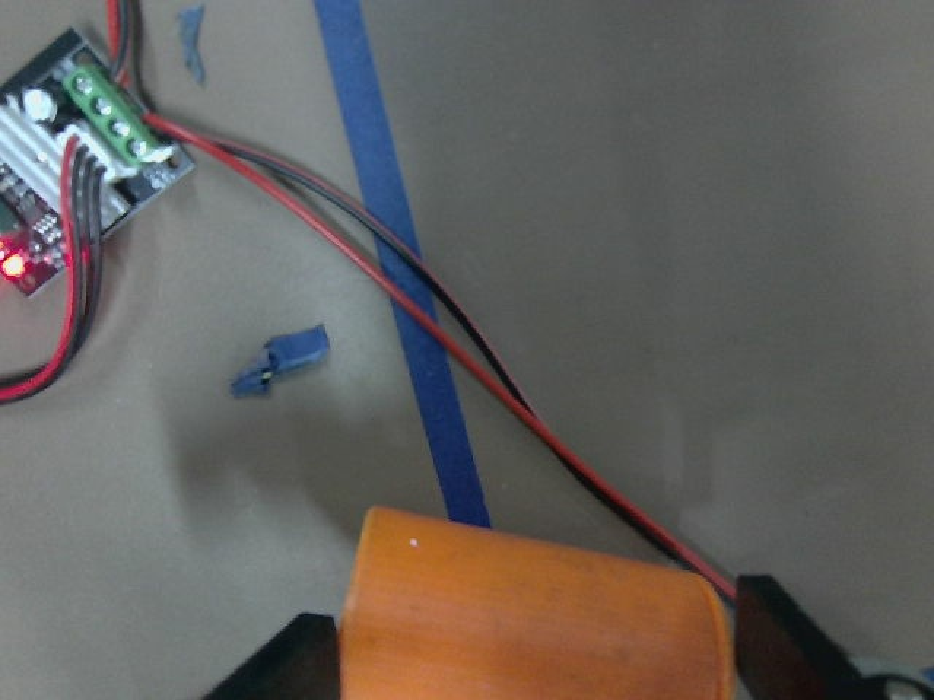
Relative to the gripper, which way, right or left in the camera view, is the red light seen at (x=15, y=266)'s sideways misalignment?
Answer:
left
In OpenGL-style texture coordinates with v = 0 at the bottom of the image, which has the greater v, the plain orange cylinder seen at (x=458, y=611) or the red light?
Answer:
the red light
From the camera's view, to catch the plain orange cylinder seen at (x=458, y=611) before it topples sideways into the red light, put the support on its right or left side?
Answer:
left
In standard image coordinates, where y grows downward, which of the red light or the plain orange cylinder seen at (x=458, y=611) has the larger y value?
Answer:
the plain orange cylinder
